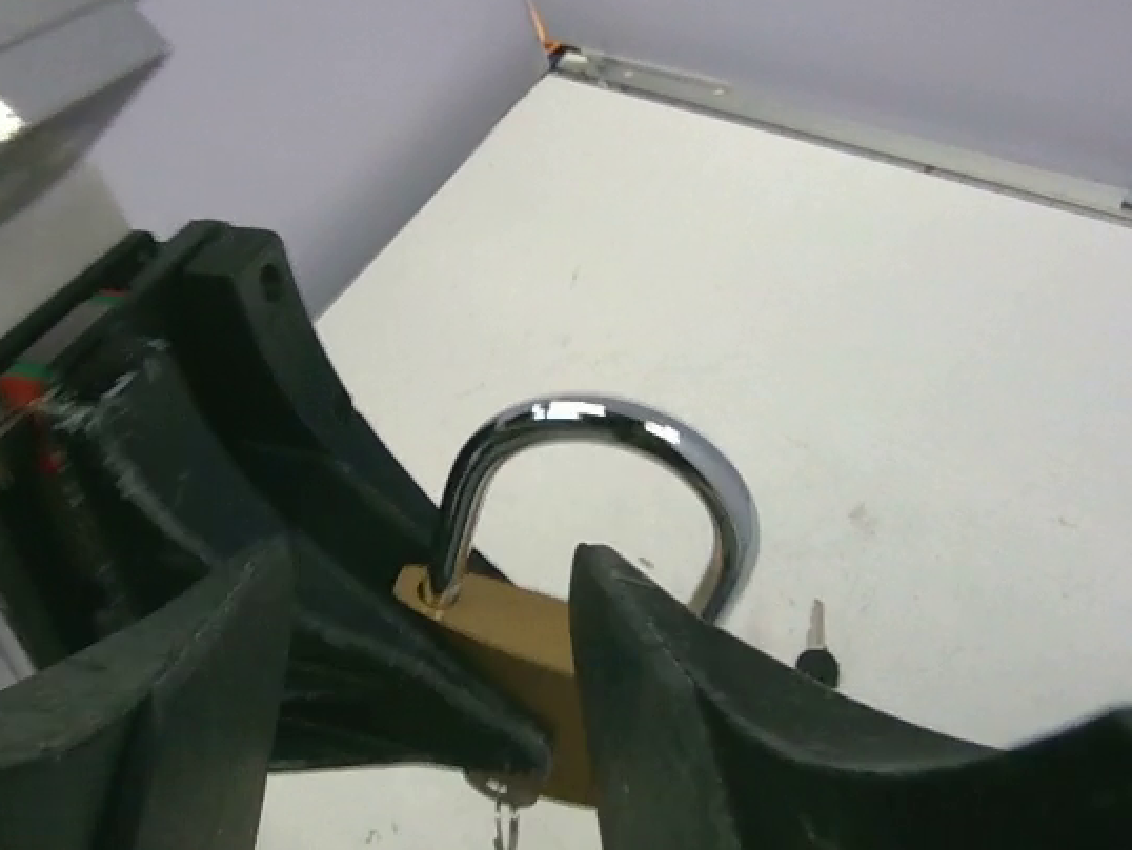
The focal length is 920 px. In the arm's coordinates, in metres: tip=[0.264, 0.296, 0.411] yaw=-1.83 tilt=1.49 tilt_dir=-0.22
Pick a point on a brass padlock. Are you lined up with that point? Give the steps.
Brass padlock: pixel (506, 621)
Going straight down, the gripper lands at: (510, 646)
Error right in the picture: about -0.002 m
Error up in the picture: about 0.006 m
Picture right, in the arm's axes = (cos(yaw), sin(yaw)) = (cos(-1.83), sin(-1.83)) = (-0.256, -0.967)
Picture up, in the arm's axes = (-sin(yaw), cos(yaw)) = (0.967, -0.256)
Move = error right * picture right + error up * picture up = -0.002 * (-0.256, -0.967) + 0.006 * (0.967, -0.256) = (0.006, 0.000) m
New position = tip + move = (0.264, 0.296) + (0.006, 0.000) = (0.270, 0.296) m
Distance to move = sqrt(0.006^2 + 0.000^2) = 0.006 m
Lined up (within 0.02 m)? 0.006 < 0.02, so yes
